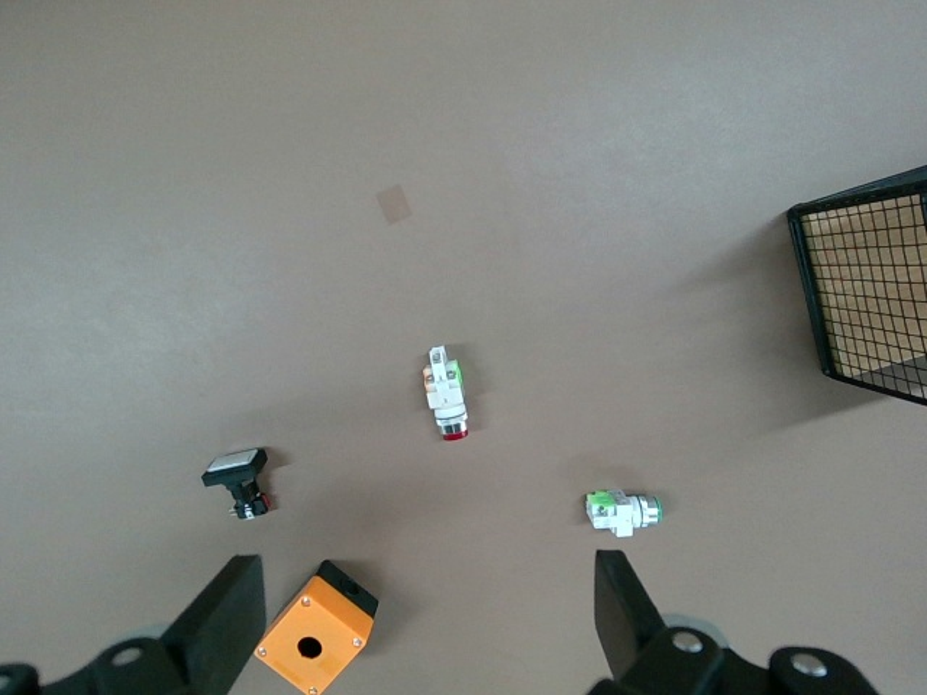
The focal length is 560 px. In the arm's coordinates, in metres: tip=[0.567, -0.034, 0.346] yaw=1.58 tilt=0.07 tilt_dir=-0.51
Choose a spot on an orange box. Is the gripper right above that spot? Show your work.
Orange box: pixel (316, 634)
Where the gripper would land: (471, 362)
Error right in the image ~ -0.138 m
Error up in the image ~ -0.231 m
Image right, in the arm's axes = (cos(yaw), sin(yaw)) = (cos(1.58), sin(1.58)) = (-0.009, 1.000)
Image up, in the arm's axes = (-sin(yaw), cos(yaw)) = (-1.000, -0.009)
Move = error right * image right + error up * image up = -0.138 * (-0.009, 1.000) + (-0.231) * (-1.000, -0.009) = (0.232, -0.136) m
Target = tip + move = (0.567, -0.034) + (0.232, -0.136) = (0.799, -0.170) m
Length of the move = sqrt(0.232**2 + (-0.136)**2) = 0.269 m
Lined up (within 0.02 m)? 0.269 >= 0.02, so no
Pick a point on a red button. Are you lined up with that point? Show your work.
Red button: pixel (446, 394)
Where the gripper would land: (471, 362)
Error right in the image ~ -0.020 m
Error up in the image ~ -0.021 m
Image right, in the arm's axes = (cos(yaw), sin(yaw)) = (cos(1.58), sin(1.58)) = (-0.009, 1.000)
Image up, in the arm's axes = (-sin(yaw), cos(yaw)) = (-1.000, -0.009)
Move = error right * image right + error up * image up = -0.020 * (-0.009, 1.000) + (-0.021) * (-1.000, -0.009) = (0.021, -0.020) m
Target = tip + move = (0.567, -0.034) + (0.021, -0.020) = (0.588, -0.054) m
Length of the move = sqrt(0.021**2 + (-0.020)**2) = 0.029 m
Lined up (within 0.02 m)? 0.029 >= 0.02, so no
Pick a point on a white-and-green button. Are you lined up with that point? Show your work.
White-and-green button: pixel (623, 511)
Where the gripper would land: (471, 362)
Error right in the image ~ 0.135 m
Error up in the image ~ -0.130 m
Image right, in the arm's axes = (cos(yaw), sin(yaw)) = (cos(1.58), sin(1.58)) = (-0.009, 1.000)
Image up, in the arm's axes = (-sin(yaw), cos(yaw)) = (-1.000, -0.009)
Move = error right * image right + error up * image up = 0.135 * (-0.009, 1.000) + (-0.130) * (-1.000, -0.009) = (0.129, 0.136) m
Target = tip + move = (0.567, -0.034) + (0.129, 0.136) = (0.696, 0.102) m
Length of the move = sqrt(0.129**2 + 0.136**2) = 0.187 m
Lined up (within 0.02 m)? 0.187 >= 0.02, so no
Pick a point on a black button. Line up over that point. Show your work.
Black button: pixel (239, 481)
Where the gripper would land: (471, 362)
Error right in the image ~ -0.210 m
Error up in the image ~ -0.101 m
Image right, in the arm's axes = (cos(yaw), sin(yaw)) = (cos(1.58), sin(1.58)) = (-0.009, 1.000)
Image up, in the arm's axes = (-sin(yaw), cos(yaw)) = (-1.000, -0.009)
Move = error right * image right + error up * image up = -0.210 * (-0.009, 1.000) + (-0.101) * (-1.000, -0.009) = (0.103, -0.209) m
Target = tip + move = (0.567, -0.034) + (0.103, -0.209) = (0.670, -0.243) m
Length of the move = sqrt(0.103**2 + (-0.209)**2) = 0.233 m
Already lined up (within 0.02 m)? 0.233 >= 0.02, so no
